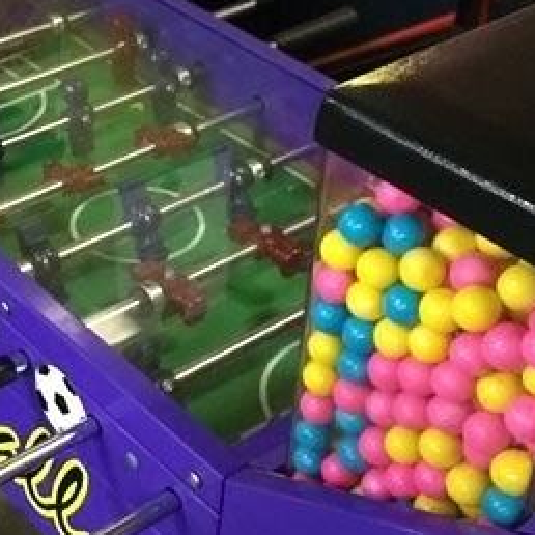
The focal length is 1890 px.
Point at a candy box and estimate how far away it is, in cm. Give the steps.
Position in the image: (473, 270)
Edge pixels: (424, 511), (527, 13)
Apparent span = √((527 - 424)² + (511 - 13)²) = 509 px
Physical span ≈ 34.9 cm
Depth = focal length · physical span / apparent span = 1890 · 34.9 / 509 = 129.6 cm
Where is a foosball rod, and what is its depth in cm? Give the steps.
Position in the image: (177, 204)
Edge pixels: (21, 270), (316, 146)
Apparent span = √((316 - 21)² + (270 - 146)²) = 320 px
Physical span ≈ 30.5 cm
Depth = focal length · physical span / apparent span = 1890 · 30.5 / 320 = 180.1 cm
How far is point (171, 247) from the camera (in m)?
1.752
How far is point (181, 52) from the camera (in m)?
1.934
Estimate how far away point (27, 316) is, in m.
1.574
